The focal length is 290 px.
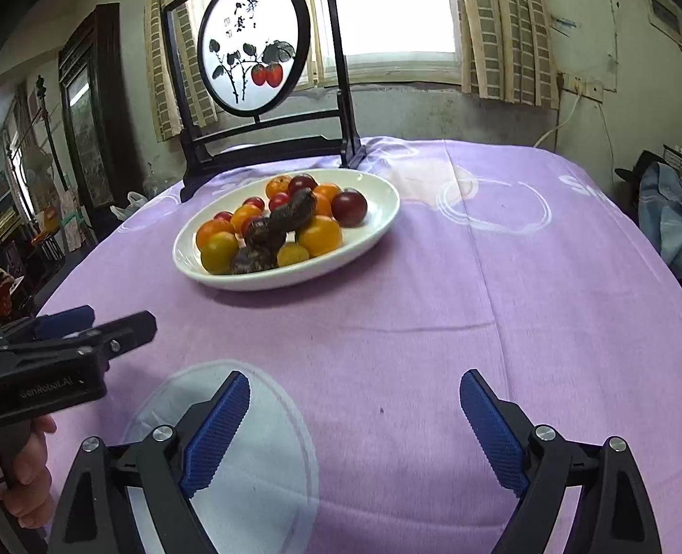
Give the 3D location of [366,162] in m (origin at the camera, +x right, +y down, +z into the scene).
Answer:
(0.042, -0.203, 0.482)

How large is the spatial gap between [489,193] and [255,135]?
1.085 meters

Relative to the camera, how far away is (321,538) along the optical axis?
0.098 metres

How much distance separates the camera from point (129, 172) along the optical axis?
1.215m

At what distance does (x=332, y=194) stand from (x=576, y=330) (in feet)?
0.888

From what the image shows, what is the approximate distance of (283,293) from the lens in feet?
0.801

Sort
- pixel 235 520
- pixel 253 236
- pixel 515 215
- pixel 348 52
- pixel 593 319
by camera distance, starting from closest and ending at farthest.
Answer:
pixel 235 520
pixel 593 319
pixel 253 236
pixel 515 215
pixel 348 52

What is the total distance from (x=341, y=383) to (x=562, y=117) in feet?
3.812

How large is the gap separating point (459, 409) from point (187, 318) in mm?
232

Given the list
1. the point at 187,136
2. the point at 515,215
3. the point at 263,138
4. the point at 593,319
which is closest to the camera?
the point at 593,319

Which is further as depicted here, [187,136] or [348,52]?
[348,52]

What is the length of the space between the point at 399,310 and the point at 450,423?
0.311 feet

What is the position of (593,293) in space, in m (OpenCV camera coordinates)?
(0.218, 0.010, 0.180)

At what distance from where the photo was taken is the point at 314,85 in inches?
35.95

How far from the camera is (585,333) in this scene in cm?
15.5

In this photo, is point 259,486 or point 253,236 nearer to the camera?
point 259,486

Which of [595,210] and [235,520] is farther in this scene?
[595,210]

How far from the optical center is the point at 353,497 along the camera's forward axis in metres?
0.114

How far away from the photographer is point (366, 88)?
901mm

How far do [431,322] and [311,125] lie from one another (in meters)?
1.073

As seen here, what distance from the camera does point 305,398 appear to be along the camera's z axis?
16.6 centimetres

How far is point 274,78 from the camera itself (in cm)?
38.5

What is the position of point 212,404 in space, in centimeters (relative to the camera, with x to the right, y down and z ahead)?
(-4.5, 4.3, 8.5)
